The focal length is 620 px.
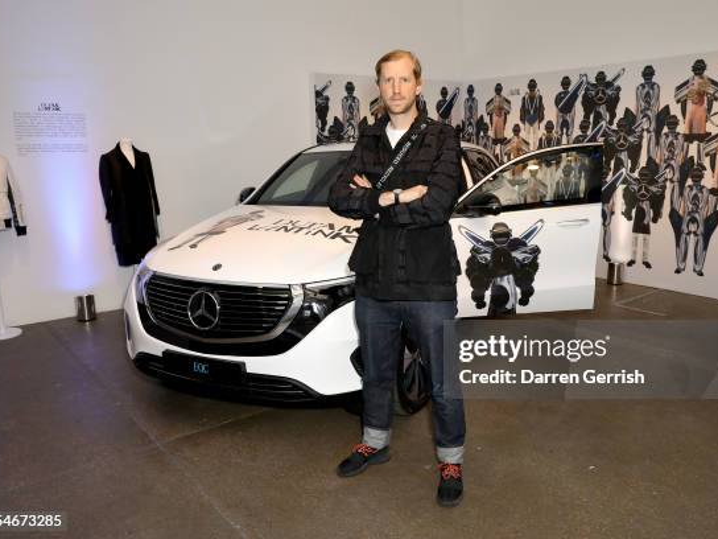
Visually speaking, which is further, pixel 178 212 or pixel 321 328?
pixel 178 212

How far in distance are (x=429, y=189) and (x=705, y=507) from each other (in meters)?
1.67

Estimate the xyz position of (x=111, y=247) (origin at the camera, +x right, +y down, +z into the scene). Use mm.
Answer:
(-2269, -200, 5736)

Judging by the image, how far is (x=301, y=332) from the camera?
2744 millimetres

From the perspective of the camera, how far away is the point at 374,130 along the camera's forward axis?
2.48 metres

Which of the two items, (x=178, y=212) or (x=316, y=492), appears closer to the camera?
(x=316, y=492)

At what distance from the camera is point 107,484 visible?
2.74 meters

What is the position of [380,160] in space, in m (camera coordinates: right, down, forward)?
(0.09, -0.43, 2.45)

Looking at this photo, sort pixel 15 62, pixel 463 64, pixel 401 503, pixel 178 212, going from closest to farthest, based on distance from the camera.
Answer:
pixel 401 503
pixel 15 62
pixel 178 212
pixel 463 64

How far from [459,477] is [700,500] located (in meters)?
0.97

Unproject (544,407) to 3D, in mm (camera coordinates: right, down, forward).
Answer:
(1035, 770, 3442)

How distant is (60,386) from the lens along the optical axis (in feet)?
12.8

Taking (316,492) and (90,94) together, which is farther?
(90,94)

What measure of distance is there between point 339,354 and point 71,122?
387 centimetres

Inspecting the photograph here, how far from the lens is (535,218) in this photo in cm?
377

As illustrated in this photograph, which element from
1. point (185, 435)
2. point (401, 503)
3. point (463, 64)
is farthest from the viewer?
point (463, 64)

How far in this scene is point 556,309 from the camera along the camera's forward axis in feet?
13.1

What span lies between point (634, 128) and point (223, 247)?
4574 mm

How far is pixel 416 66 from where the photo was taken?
2.32 meters

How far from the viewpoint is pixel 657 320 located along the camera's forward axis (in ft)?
16.3

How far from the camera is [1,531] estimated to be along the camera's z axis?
2.43 m

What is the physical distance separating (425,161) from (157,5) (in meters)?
4.40

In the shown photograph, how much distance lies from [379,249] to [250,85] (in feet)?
14.7
